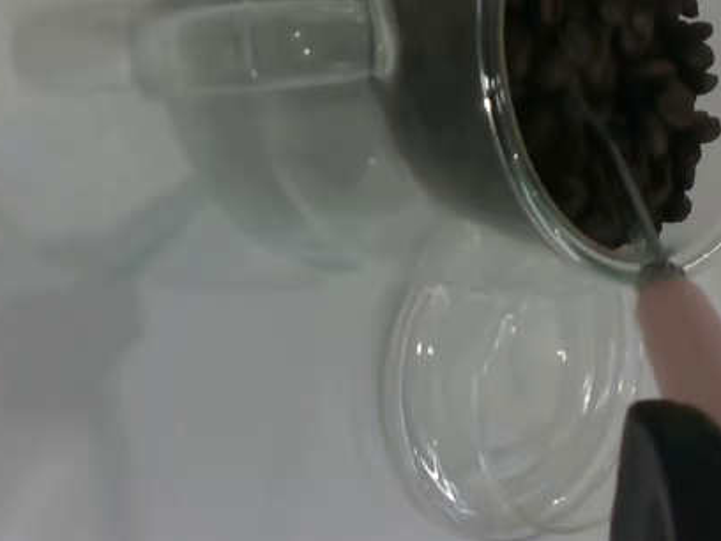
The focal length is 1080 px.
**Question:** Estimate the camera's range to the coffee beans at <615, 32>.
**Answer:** 0.193 meters

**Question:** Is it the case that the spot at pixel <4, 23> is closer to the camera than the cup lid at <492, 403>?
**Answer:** Yes

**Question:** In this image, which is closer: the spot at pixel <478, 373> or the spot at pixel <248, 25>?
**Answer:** The spot at pixel <248, 25>

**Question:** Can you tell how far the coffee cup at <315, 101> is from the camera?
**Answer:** 0.247 meters

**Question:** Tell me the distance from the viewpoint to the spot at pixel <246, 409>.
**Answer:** 0.243 meters

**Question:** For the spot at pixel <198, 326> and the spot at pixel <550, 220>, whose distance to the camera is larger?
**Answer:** The spot at pixel <198, 326>

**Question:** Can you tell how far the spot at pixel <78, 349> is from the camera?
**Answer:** 0.216 meters

